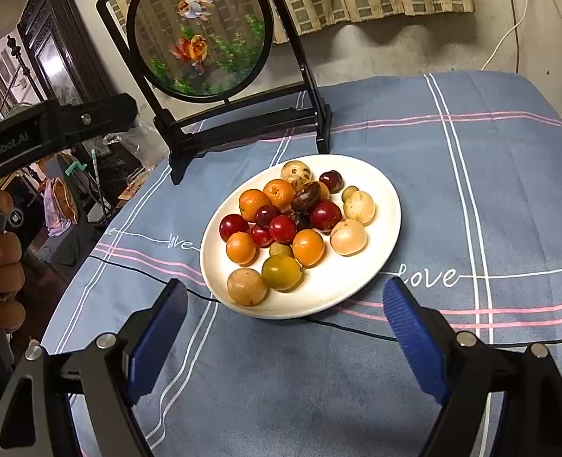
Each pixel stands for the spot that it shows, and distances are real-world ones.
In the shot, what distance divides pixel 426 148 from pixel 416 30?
757 mm

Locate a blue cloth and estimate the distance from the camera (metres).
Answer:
(499,190), 0.269 metres

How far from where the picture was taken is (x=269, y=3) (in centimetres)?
34.8

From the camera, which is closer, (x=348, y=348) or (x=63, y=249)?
(x=348, y=348)

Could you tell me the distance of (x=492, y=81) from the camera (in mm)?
395

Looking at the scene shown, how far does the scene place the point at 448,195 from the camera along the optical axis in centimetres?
30.2

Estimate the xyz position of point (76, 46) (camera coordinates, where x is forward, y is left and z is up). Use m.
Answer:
(1.004, 1.129, 0.949)

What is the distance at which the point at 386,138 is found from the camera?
0.418 meters

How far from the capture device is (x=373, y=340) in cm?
24.2

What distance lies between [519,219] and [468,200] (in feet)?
0.229

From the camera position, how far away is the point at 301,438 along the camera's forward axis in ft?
0.668

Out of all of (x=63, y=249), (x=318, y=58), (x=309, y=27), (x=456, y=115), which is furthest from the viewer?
(x=63, y=249)

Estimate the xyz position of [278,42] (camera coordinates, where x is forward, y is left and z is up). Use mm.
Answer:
(812, 12, 622)

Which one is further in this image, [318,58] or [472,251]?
[318,58]

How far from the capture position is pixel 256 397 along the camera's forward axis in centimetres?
24.8

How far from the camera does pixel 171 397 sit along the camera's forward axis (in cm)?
26.9

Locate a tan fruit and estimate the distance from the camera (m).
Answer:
(246, 286), 0.295 m

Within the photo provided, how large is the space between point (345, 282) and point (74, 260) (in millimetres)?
2047

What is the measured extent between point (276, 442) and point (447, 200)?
319mm
